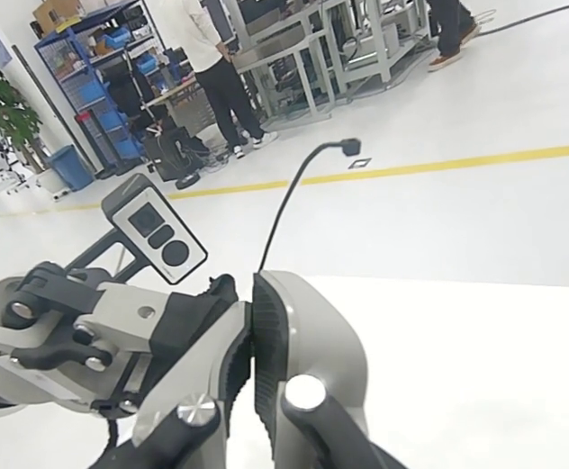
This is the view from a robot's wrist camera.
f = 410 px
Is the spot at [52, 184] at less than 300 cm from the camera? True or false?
false

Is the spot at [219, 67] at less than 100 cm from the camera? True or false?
false

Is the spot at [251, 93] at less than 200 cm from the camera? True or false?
false

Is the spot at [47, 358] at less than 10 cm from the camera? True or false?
false

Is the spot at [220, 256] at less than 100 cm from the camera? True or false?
false

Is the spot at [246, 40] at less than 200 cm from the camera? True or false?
false

